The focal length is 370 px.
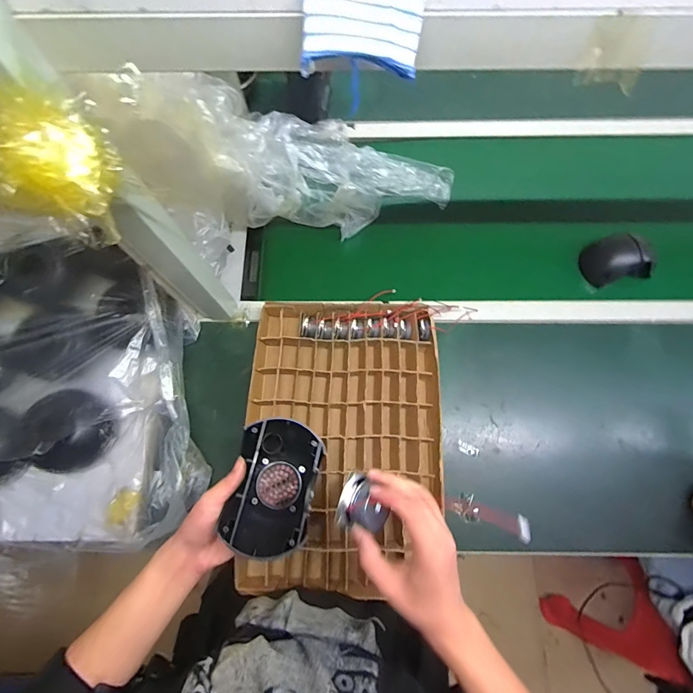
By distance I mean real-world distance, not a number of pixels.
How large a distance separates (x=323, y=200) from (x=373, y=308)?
0.297 m

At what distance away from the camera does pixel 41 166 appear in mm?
253

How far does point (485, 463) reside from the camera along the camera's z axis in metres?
0.639

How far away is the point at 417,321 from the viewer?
25.65 inches

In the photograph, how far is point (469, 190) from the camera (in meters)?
0.831

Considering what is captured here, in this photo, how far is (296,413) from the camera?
64.9 centimetres

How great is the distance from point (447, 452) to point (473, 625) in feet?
1.081

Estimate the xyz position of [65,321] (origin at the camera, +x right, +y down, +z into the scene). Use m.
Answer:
(-0.455, -0.040, 0.592)

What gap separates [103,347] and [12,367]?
138mm

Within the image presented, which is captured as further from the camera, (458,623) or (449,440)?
(449,440)

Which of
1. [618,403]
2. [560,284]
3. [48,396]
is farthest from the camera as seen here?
[560,284]

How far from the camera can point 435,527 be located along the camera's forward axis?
12.54 inches

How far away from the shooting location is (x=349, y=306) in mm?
662

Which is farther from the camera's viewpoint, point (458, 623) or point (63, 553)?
point (63, 553)

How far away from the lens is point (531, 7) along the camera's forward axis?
0.808 ft

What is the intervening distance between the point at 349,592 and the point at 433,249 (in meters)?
0.728

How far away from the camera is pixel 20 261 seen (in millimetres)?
601

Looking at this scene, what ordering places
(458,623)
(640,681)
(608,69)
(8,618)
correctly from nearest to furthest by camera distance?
1. (608,69)
2. (458,623)
3. (640,681)
4. (8,618)

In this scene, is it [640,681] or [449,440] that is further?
[640,681]

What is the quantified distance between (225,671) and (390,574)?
0.558ft

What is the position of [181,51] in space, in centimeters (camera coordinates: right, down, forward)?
(-12.8, -23.0, 28.5)

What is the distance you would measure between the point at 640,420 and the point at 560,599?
801 millimetres

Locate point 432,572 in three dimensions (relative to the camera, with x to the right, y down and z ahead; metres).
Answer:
(0.071, 0.188, 0.305)
